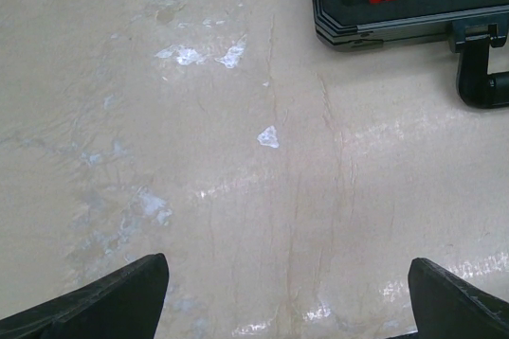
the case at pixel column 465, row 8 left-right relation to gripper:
right
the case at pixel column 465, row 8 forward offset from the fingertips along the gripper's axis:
18.3 centimeters
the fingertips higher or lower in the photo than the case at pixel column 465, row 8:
lower
